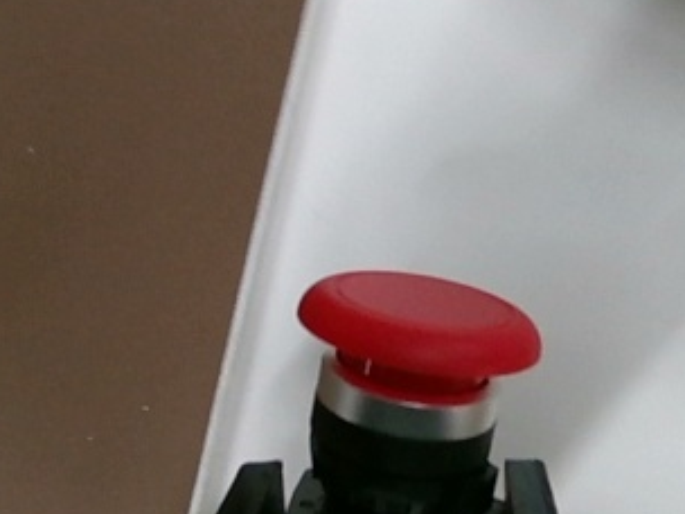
[INFO] nearer to lens (pixel (x=332, y=158) / pixel (x=188, y=433)): Pixel (x=332, y=158).
[INFO] camera depth of pixel (x=679, y=91): 185 mm.
[INFO] lens-to-pixel (x=156, y=436) distance: 371 mm.
